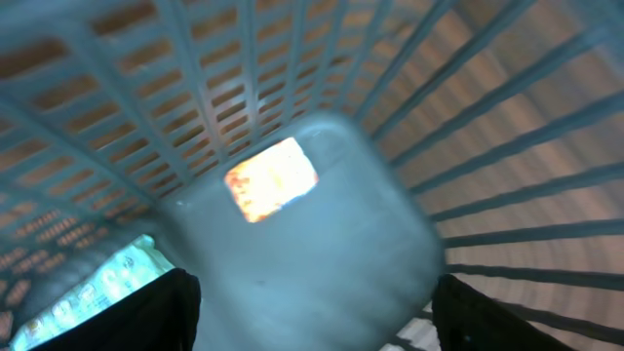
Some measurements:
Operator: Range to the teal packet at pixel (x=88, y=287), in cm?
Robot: About 25.8 centimeters
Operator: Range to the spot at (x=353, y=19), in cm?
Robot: About 21.9 centimeters
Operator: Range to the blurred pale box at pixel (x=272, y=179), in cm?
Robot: About 30.6 centimeters
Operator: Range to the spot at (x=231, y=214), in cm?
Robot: About 31.4 centimeters
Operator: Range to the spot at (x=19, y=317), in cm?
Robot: About 24.8 centimeters
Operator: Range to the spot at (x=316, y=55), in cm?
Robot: About 23.8 centimeters
